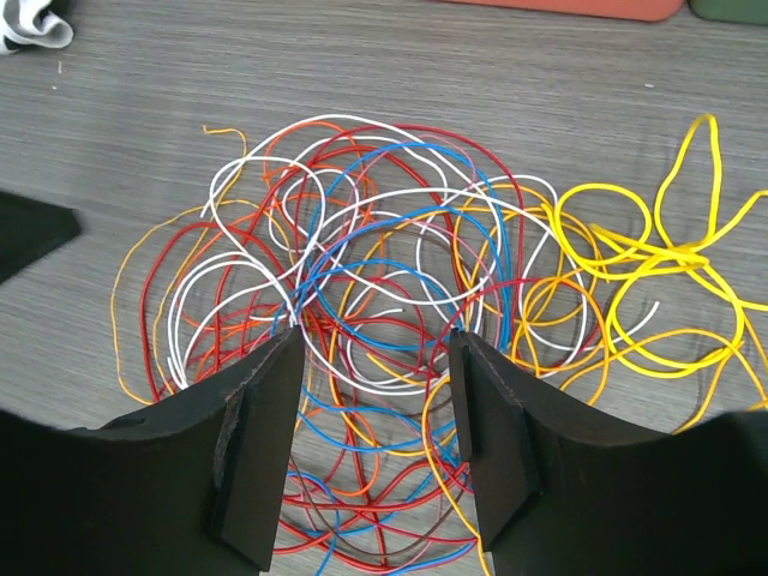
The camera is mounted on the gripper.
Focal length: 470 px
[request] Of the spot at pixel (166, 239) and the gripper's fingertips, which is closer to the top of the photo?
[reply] The spot at pixel (166, 239)
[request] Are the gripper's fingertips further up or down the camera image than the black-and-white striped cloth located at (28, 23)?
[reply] Down
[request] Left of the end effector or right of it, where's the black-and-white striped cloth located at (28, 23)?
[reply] Left
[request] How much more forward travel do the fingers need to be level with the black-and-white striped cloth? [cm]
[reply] ~30.1 cm
